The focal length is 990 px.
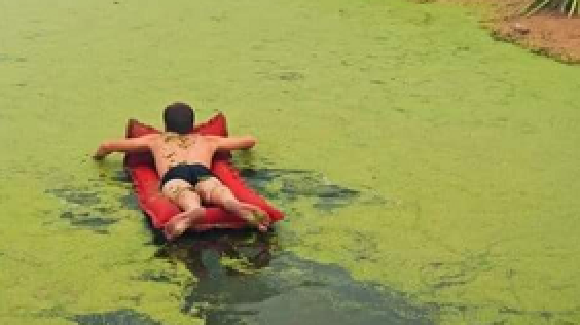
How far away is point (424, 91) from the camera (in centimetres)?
563

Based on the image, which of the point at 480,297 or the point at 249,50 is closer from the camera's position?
the point at 480,297

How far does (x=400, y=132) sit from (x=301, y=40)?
6.67 feet

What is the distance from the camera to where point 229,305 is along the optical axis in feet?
10.7

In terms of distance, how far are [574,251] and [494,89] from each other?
2132mm

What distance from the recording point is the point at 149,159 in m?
4.40

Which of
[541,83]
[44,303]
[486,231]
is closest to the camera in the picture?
[44,303]

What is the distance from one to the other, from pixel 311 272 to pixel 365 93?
2254 millimetres

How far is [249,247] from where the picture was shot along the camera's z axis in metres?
3.65

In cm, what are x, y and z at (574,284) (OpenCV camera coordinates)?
(94, 40, 343)

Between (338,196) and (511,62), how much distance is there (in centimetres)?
247

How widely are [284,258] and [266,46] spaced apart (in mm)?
3248

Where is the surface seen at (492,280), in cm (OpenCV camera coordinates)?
(68, 40, 346)

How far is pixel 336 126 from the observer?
5032 mm

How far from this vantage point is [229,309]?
3231mm

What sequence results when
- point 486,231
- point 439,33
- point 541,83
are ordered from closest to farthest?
point 486,231 → point 541,83 → point 439,33

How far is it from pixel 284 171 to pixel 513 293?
1.37 meters

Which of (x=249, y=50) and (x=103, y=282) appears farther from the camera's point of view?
(x=249, y=50)

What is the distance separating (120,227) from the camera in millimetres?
3838

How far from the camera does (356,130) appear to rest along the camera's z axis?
16.3 feet

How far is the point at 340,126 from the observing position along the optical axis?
5030 millimetres

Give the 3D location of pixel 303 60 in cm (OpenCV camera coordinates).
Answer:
(8, -64, 627)
